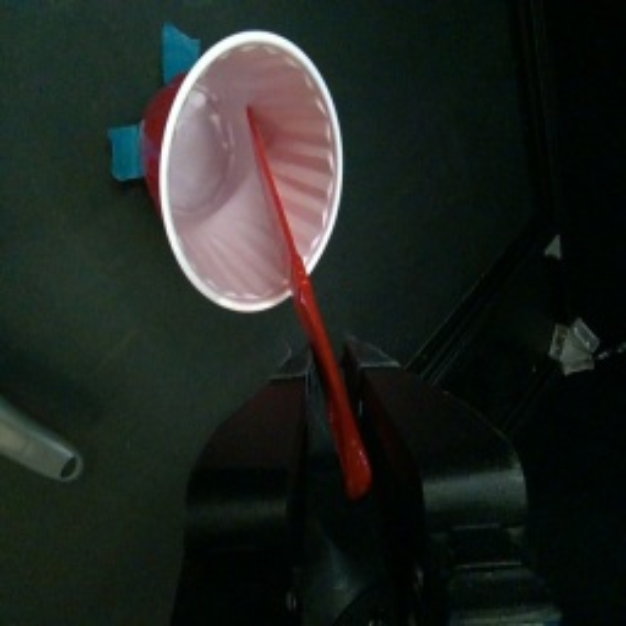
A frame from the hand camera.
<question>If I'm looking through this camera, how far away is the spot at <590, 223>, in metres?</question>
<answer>0.47 m</answer>
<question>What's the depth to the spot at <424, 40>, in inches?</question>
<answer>14 in</answer>
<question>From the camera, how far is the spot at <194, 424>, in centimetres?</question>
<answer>32 cm</answer>
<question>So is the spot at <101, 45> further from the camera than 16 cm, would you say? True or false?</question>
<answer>true</answer>
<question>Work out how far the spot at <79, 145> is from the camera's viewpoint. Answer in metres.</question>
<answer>0.25 m</answer>
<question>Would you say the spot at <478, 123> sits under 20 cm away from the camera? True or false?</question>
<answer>false</answer>
